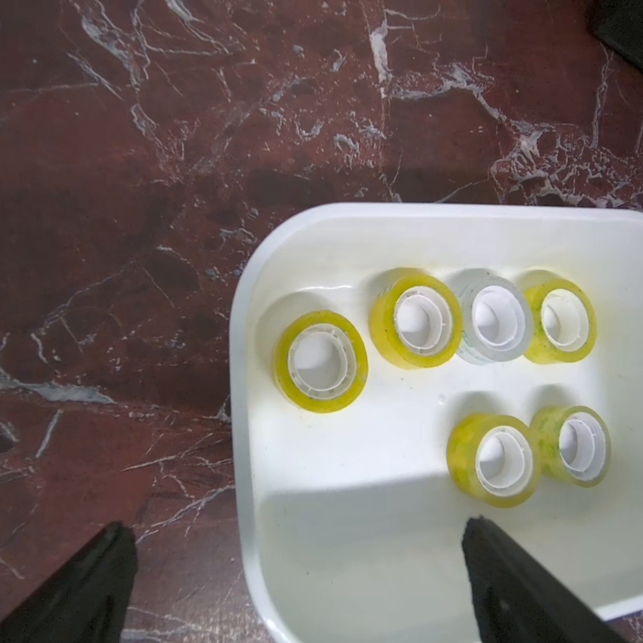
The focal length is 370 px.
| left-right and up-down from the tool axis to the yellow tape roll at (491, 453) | 112 millimeters to the right; 70 millimeters down. |
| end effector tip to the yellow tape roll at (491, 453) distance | 164 millimeters. |
